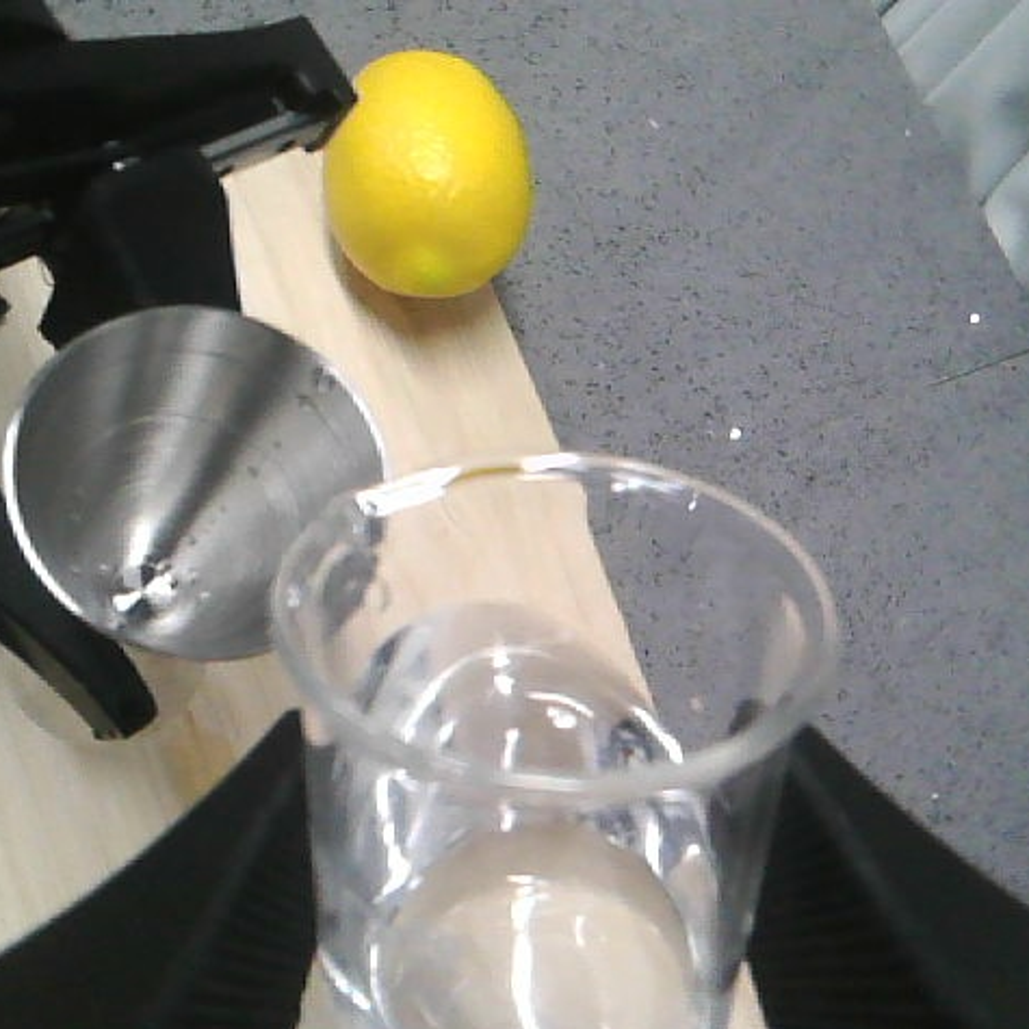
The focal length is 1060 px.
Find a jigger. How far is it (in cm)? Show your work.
Pixel: (174, 449)
Edges: (79, 617), (273, 330)
Apparent span = √((273 − 79)² + (617 − 330)²) = 346 px
Physical span ≈ 4.4 cm
Distance from the camera = focal length × physical span ÷ apparent span = 1060 × 4.4 ÷ 346 = 13.5 cm
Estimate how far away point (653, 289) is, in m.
0.441
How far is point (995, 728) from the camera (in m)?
0.451
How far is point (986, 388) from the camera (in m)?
0.523
